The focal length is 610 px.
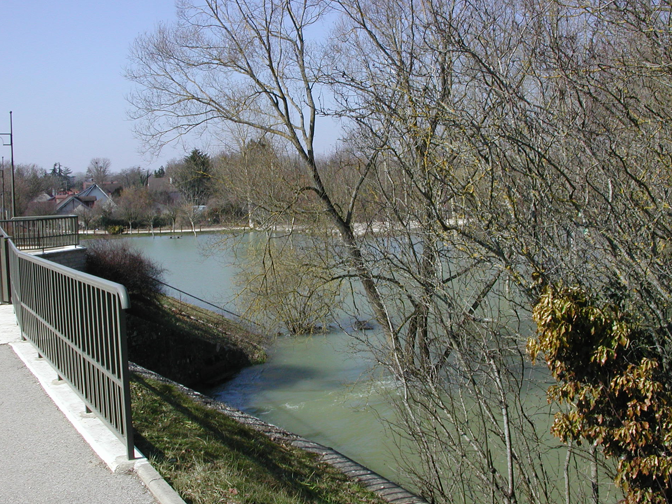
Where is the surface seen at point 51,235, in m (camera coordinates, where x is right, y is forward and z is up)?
(-9.86, 21.07, 0.59)

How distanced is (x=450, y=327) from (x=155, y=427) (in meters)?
4.04

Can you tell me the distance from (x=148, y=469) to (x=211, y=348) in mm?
17000

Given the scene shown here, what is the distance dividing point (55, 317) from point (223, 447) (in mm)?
2039

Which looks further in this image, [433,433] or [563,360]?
[433,433]

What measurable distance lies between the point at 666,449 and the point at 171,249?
46379 mm

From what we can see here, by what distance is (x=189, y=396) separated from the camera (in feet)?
29.7

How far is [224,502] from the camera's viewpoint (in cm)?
416

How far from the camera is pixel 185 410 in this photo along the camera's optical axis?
7.19 m

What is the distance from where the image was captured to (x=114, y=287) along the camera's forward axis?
3.95m

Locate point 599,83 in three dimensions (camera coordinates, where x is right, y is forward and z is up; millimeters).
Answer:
(2879, 6612, 1835)

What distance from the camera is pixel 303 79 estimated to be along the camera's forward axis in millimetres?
17656

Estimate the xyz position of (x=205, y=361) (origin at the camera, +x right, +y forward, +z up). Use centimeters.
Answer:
(-437, 2025, -364)

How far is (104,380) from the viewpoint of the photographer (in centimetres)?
457

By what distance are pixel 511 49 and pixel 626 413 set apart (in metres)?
5.03

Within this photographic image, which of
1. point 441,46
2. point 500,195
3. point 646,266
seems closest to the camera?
point 646,266

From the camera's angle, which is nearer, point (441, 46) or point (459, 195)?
point (459, 195)

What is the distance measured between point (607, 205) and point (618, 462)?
2757mm

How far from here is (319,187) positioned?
17.7m

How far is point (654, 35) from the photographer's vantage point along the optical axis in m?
6.93

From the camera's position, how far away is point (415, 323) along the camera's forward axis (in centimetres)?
1143

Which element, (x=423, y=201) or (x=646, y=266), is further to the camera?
(x=423, y=201)

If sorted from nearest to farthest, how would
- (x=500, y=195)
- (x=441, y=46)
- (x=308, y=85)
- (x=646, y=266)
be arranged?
(x=646, y=266), (x=500, y=195), (x=441, y=46), (x=308, y=85)
